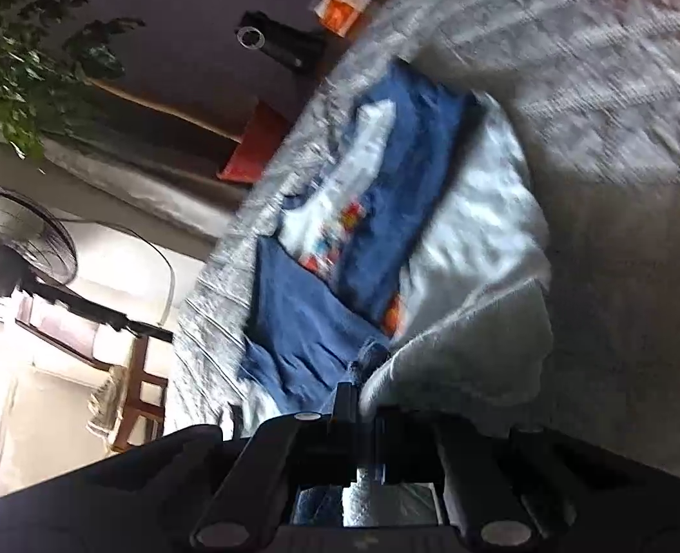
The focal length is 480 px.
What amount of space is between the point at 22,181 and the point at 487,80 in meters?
1.278

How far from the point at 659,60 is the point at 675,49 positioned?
0.042ft

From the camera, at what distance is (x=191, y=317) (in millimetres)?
899

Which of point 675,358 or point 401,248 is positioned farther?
point 401,248

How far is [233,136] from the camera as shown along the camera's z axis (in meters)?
1.241

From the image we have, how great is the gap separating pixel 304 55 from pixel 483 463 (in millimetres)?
1305

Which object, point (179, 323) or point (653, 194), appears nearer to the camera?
point (653, 194)

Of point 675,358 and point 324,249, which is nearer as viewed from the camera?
point 675,358

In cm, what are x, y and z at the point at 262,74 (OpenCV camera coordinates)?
(-24.9, -63.2, 139.8)

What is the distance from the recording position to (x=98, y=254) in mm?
1349

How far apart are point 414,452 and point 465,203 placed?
0.245m

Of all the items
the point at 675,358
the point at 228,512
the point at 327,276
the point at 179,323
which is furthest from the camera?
the point at 179,323

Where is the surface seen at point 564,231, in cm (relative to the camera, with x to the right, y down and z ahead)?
(12.1, -2.5, 23.7)

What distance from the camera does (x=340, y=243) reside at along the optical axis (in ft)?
1.492

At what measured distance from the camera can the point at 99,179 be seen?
1.274 metres

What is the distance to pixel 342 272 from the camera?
1.378 feet

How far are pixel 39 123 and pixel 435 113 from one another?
109.2cm

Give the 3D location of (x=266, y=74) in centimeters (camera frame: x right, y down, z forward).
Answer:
(-23.5, -63.2, 139.9)

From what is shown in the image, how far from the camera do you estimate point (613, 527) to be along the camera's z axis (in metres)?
0.050

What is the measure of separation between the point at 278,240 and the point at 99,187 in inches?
38.48

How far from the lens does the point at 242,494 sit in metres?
0.066

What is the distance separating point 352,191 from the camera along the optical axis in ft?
1.546

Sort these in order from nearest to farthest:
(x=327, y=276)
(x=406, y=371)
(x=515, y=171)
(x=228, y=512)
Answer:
1. (x=228, y=512)
2. (x=406, y=371)
3. (x=515, y=171)
4. (x=327, y=276)
